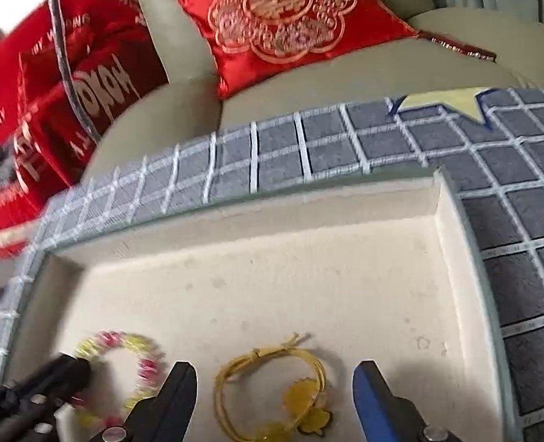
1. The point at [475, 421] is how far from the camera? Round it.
10 cm
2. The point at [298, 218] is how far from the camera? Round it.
19 cm
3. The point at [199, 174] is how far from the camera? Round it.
28 cm
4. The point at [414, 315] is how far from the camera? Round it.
14 cm
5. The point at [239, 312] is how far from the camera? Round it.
17 cm
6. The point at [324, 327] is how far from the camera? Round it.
15 cm
